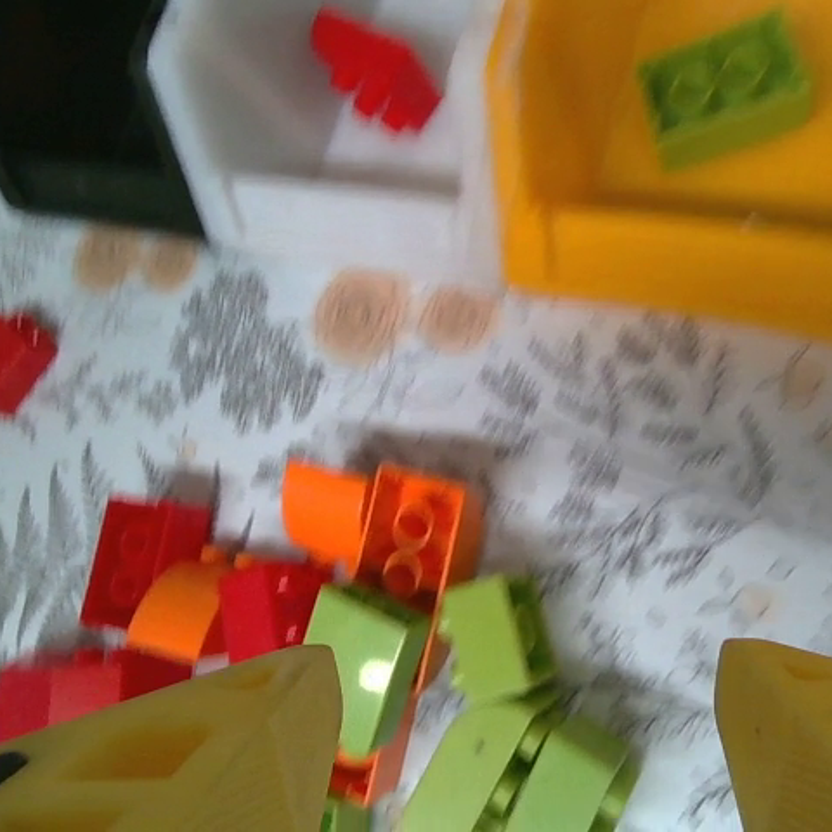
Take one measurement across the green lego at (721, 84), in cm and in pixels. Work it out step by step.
Real size ≈ 3.6 cm
Opposite edges: (704, 40), (746, 146)
Size in pixels = √((746 - 704)² + (146 - 40)²) = 114 px
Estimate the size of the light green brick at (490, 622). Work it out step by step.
Real size ≈ 3.2 cm
Opposite edges: (480, 579), (510, 697)
Size in pixels = √((510 - 480)² + (697 - 579)²) = 122 px
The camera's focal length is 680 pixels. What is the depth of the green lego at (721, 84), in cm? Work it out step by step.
Distance from the camera = focal length × real size / size in pixels = 680 × 3.6 / 114 = 21.5 cm
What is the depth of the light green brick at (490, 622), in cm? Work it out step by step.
Distance from the camera = focal length × real size / size in pixels = 680 × 3.2 / 122 = 17.8 cm
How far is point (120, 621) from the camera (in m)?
0.24
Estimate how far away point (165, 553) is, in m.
0.24
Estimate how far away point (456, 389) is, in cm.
24.3
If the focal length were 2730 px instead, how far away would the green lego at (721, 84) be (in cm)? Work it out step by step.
Distance from the camera = focal length × real size / size in pixels = 2730 × 3.6 / 114 = 86.2 cm
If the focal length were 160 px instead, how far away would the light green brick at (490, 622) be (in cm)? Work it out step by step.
Distance from the camera = focal length × real size / size in pixels = 160 × 3.2 / 122 = 4.2 cm
